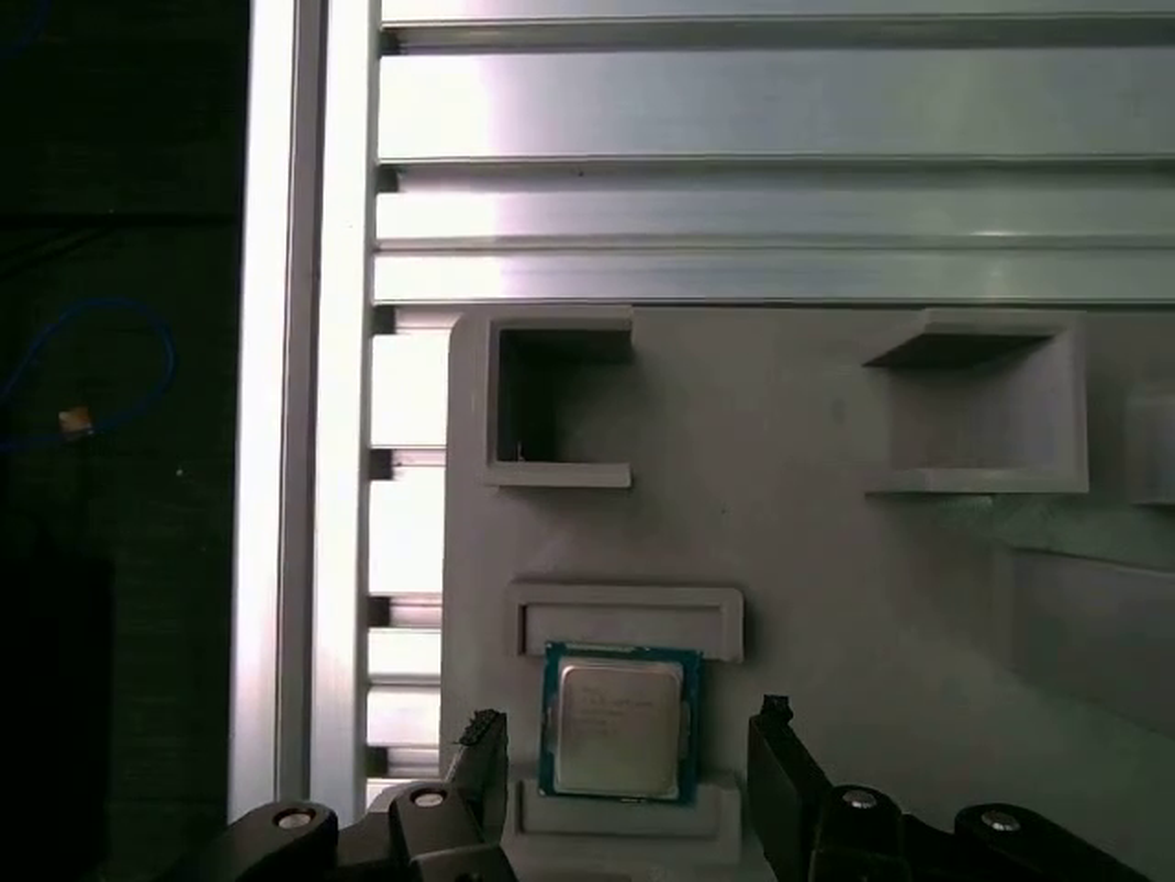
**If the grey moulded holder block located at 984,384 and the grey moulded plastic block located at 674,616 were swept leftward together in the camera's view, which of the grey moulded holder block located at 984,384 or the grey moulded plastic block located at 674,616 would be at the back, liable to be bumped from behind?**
the grey moulded holder block

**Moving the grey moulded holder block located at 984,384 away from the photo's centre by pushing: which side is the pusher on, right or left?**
left

